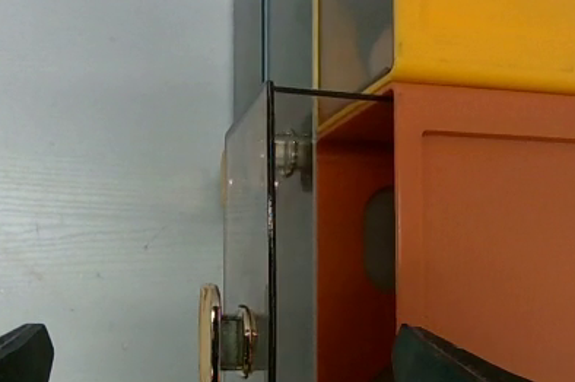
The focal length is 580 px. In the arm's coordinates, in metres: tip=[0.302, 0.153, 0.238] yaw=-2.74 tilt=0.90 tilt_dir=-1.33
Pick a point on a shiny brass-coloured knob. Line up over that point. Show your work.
Shiny brass-coloured knob: pixel (228, 338)
Spot straight below the gripper: (153, 297)
Error right in the picture ≈ 0.010 m
Error up in the picture ≈ -0.005 m
Picture right, in the arm's axes = (cos(yaw), sin(yaw)) = (cos(-2.74), sin(-2.74)) = (-0.920, -0.391)
Picture up, in the arm's axes = (-sin(yaw), cos(yaw)) = (0.391, -0.920)
Move = error right × picture right + error up × picture up = 0.010 × (-0.920, -0.391) + (-0.005) × (0.391, -0.920) = (-0.011, 0.001) m
Target = tip + move = (0.302, 0.153) + (-0.011, 0.001) = (0.291, 0.154) m
Length of the move = √((-0.011)² + 0.001²) = 0.011 m
Lined up before the move (within 0.02 m)? 0.011 < 0.02, so yes
